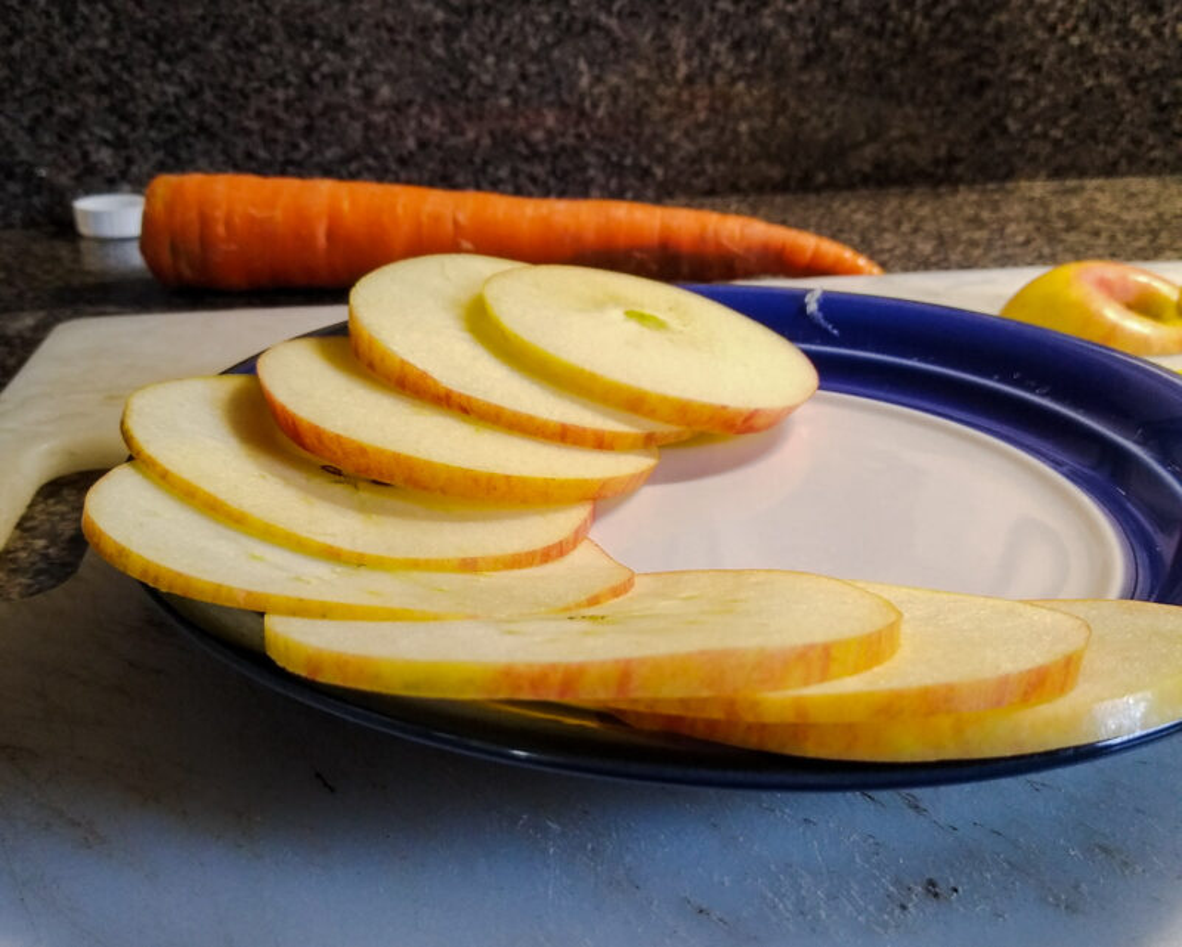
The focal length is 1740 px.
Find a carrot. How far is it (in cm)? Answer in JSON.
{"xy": [448, 222], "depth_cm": 49.2}
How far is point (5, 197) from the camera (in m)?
0.539
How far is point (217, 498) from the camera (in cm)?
25.8
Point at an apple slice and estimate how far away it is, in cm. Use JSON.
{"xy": [610, 641], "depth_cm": 22.0}
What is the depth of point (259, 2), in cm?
51.4
